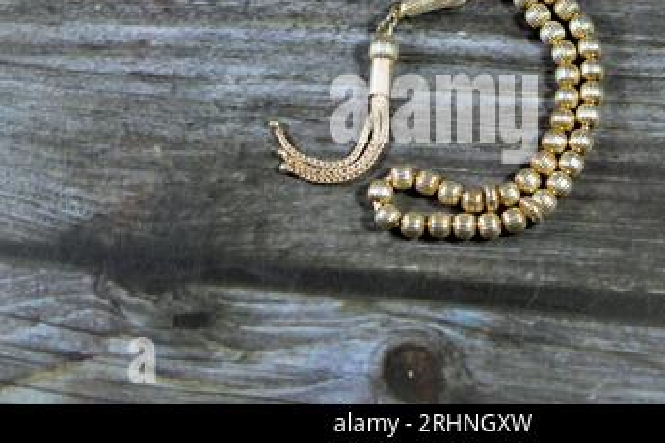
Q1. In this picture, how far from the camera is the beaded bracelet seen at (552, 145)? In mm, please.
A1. 526 millimeters

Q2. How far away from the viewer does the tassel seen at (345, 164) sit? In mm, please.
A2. 525 millimeters

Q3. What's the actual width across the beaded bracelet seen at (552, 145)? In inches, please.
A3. 3.3 inches

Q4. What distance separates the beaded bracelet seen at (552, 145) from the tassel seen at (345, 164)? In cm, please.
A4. 6.8 centimeters

